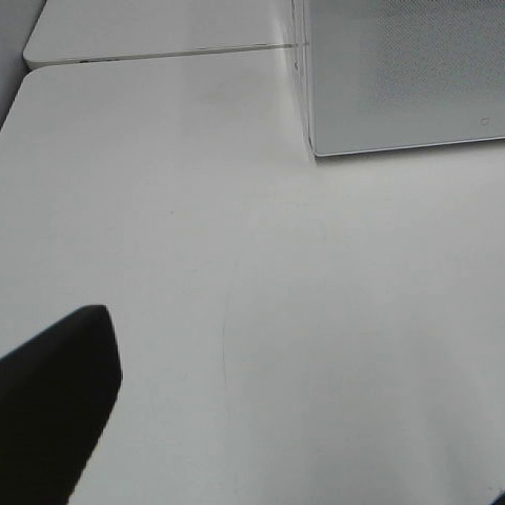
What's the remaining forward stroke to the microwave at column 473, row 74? 396 mm from the fingertips.
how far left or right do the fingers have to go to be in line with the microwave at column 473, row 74 143 mm to the right, more or less.
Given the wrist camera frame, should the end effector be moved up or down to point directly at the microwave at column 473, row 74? Looks like up.
